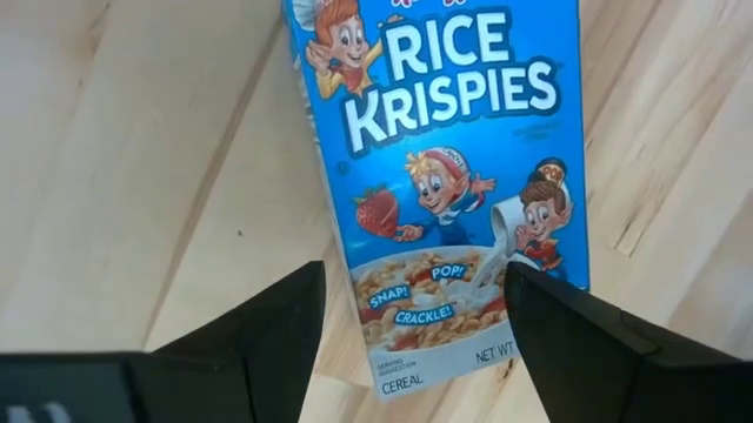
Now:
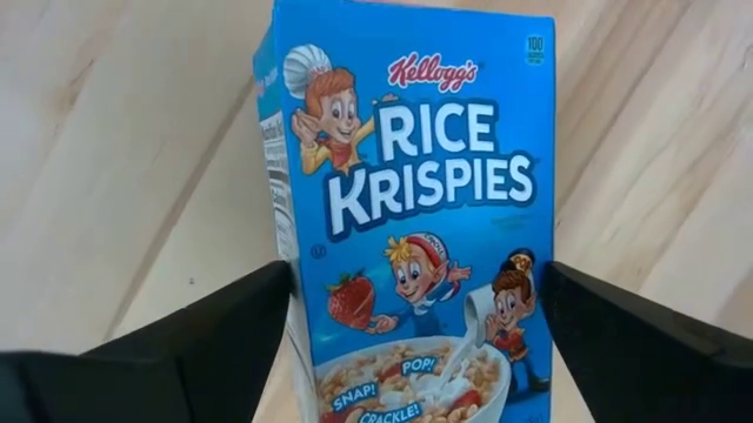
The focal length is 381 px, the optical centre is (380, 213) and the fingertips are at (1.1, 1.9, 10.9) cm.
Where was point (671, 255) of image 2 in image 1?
[690, 169]
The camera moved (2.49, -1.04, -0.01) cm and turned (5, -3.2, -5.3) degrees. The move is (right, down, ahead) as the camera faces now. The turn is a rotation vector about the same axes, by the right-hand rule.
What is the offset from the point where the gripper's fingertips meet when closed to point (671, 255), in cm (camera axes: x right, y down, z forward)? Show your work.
Same point in image 1: (690, 169)
Lens distortion: small
Corrected for the turn = (690, 169) rotated by (-5, 3.2, 5.3) degrees = (727, 232)
Disparity in x = 727 − 671 = 56 px
Pixels from centre = 727 − 380 = 347 px
Depth = (focal length × move right − pixels from centre × move ahead) / disparity = (381 × 2.49 − 347 × (-0.01)) / 56 = (948.69 − (-3.47)) / 56 = 952.16 / 56 = 17.0 cm
Right of the camera = (x − centre x) × depth / focal length = (671 − 380) × 17.0 / 381 = 13.0 cm
Down from the camera = (y − centre y) × depth / focal length = (255 − 213) × 17.0 / 381 = 1.9 cm
Offset = (right, down, depth) − fingertips = (13.0, 1.9, 17.0) − (1.1, 1.9, 10.9) = (11.9, 0.0, 6.1) cm
Between the fingers? no
